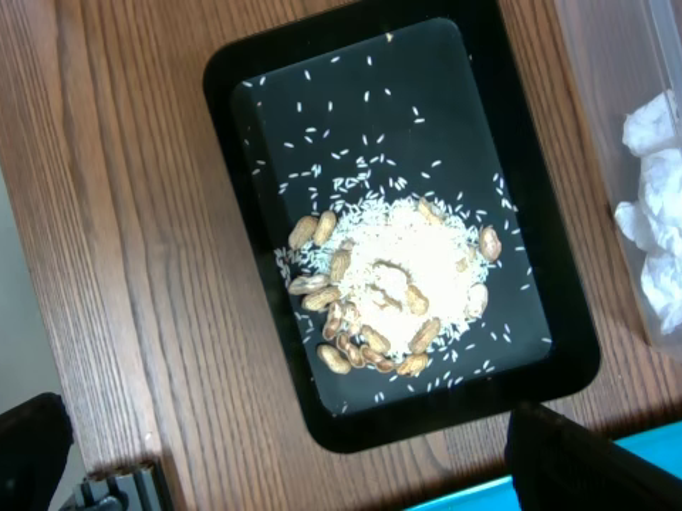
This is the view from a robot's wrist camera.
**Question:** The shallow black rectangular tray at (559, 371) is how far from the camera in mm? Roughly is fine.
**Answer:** approx. 311 mm

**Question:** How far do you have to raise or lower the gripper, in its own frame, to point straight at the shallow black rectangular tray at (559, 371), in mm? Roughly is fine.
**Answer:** 135 mm down

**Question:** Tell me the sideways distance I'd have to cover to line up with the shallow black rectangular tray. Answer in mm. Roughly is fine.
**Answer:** 183 mm to the right

